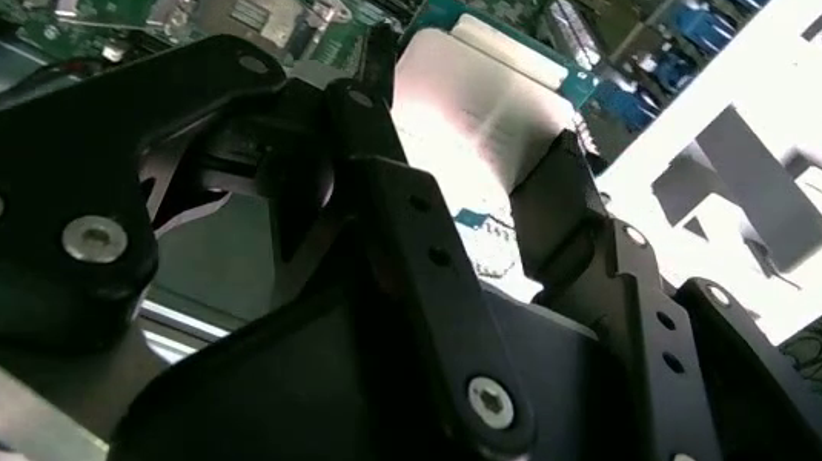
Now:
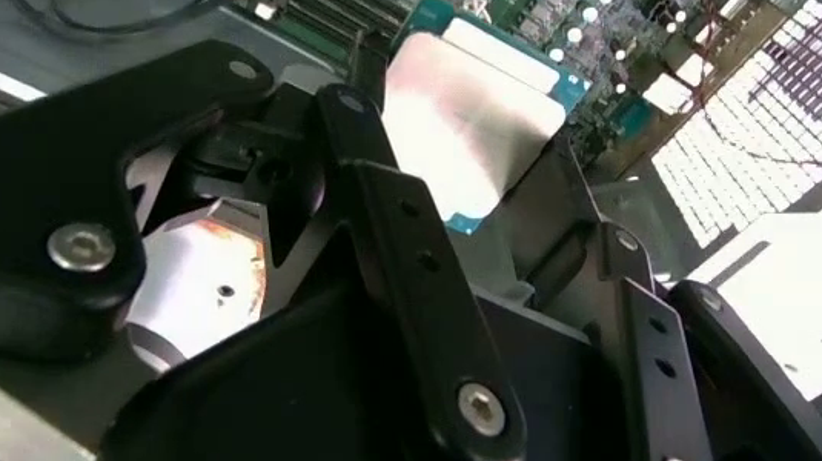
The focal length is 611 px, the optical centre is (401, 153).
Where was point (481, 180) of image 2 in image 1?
moved
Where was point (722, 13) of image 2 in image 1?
hidden
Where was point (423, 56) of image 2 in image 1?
moved
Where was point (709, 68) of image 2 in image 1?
hidden
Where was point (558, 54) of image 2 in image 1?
hidden
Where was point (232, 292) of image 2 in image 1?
hidden
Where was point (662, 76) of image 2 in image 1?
hidden
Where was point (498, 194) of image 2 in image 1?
moved
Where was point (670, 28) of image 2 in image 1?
hidden
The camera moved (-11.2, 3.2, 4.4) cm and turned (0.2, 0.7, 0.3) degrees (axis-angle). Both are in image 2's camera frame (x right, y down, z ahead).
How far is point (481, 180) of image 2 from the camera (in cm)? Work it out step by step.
Match in image 1: it moved, so can't triangulate
Estimated depth ≈ 15.6 cm
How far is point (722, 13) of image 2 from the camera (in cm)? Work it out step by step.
Match in image 1: hidden, so can't triangulate
Estimated depth ≈ 31.9 cm
